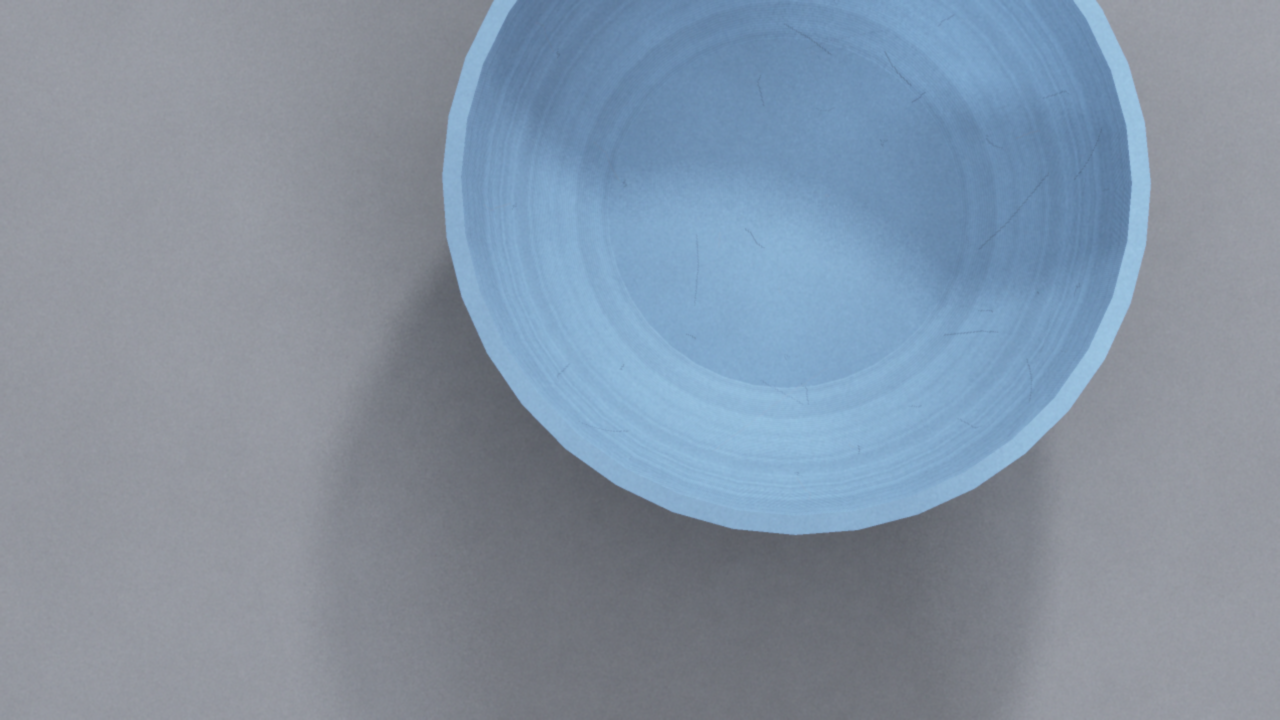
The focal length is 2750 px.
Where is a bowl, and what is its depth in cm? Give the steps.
Pixel: (796, 239)
Opposite edges: (454, 267), (1139, 267)
Size in pixels = 1139 - 454 = 685 px
Real size ≈ 10.9 cm
Distance from the camera = focal length × real size / size in pixels = 2750 × 10.9 / 685 = 43.8 cm
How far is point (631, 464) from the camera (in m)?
0.442
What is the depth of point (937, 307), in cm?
47.0
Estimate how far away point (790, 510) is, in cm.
43.9
